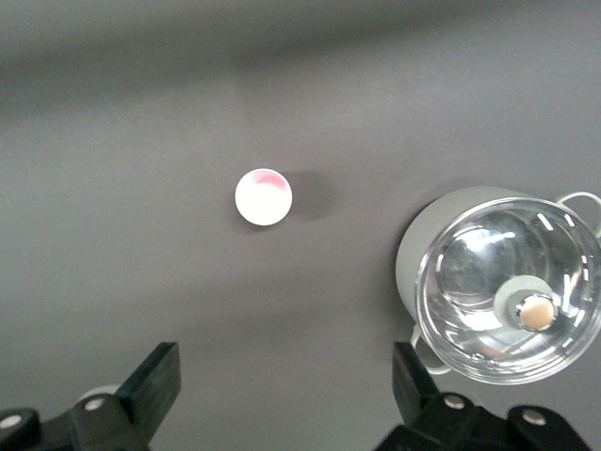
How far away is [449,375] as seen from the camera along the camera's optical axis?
2.042 feet

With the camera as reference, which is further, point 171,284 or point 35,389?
point 35,389

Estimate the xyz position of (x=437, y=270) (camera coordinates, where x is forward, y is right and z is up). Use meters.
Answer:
(0.539, 0.199, -0.064)

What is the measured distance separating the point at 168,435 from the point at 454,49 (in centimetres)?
80.9

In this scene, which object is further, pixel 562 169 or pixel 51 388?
pixel 51 388

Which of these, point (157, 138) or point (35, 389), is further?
point (35, 389)

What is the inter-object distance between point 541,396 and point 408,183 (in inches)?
17.38

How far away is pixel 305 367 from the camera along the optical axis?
0.629 meters

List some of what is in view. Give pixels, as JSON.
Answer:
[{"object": "glass lid", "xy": [474, 268]}]

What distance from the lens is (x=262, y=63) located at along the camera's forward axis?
0.538 m

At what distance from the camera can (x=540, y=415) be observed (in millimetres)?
94

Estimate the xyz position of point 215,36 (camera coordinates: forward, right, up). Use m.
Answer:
(0.533, -0.129, 0.282)

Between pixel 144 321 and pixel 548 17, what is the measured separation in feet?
2.568

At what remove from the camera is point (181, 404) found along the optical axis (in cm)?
65.1

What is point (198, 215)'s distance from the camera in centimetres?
58.5

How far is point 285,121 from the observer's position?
1.814 feet

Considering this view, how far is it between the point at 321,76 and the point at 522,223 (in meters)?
0.357

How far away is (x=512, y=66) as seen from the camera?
526 millimetres
